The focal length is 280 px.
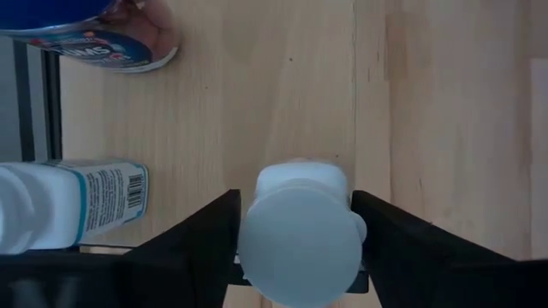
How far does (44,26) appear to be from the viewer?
0.11 metres

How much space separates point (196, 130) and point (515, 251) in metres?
0.34

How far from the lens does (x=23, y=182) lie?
0.11 m

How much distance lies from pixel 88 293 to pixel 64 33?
12.2 cm

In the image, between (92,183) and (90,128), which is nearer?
(92,183)

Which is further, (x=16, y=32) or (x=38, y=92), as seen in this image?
(x=38, y=92)

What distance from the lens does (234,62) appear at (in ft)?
0.56

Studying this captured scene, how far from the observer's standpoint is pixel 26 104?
336mm

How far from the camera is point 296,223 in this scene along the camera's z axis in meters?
0.08

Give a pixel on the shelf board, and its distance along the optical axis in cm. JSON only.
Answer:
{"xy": [282, 85], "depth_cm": 16.6}

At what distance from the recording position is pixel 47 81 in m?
0.33

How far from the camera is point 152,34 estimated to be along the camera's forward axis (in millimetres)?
143

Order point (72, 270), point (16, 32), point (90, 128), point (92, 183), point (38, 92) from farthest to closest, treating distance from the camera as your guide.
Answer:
point (38, 92) → point (90, 128) → point (92, 183) → point (16, 32) → point (72, 270)

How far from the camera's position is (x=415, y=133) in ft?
0.97

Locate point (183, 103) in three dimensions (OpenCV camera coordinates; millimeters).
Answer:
(-58, -34, 175)

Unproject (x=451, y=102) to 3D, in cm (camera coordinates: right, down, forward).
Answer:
(18.6, -5.8, 29.1)

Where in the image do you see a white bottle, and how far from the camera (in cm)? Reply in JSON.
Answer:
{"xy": [299, 239], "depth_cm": 8.2}

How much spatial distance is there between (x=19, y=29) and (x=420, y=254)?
159 millimetres

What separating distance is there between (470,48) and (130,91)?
1.066 feet
